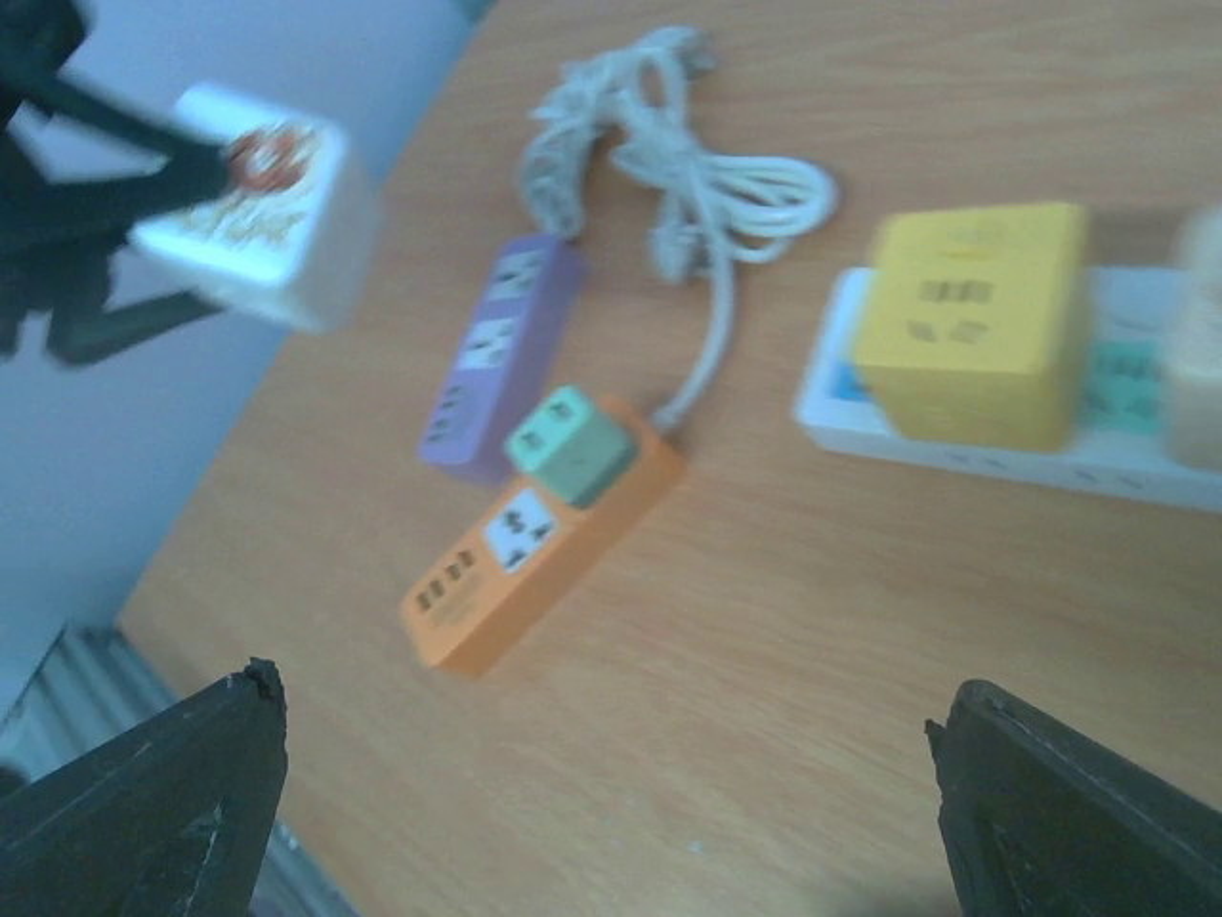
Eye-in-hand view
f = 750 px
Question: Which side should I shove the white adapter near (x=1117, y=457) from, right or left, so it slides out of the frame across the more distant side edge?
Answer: right

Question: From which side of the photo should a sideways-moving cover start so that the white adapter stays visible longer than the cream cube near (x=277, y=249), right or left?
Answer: left

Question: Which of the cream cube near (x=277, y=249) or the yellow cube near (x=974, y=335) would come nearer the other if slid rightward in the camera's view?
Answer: the cream cube

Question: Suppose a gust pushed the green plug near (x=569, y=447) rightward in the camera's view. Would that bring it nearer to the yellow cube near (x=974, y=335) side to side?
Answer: yes

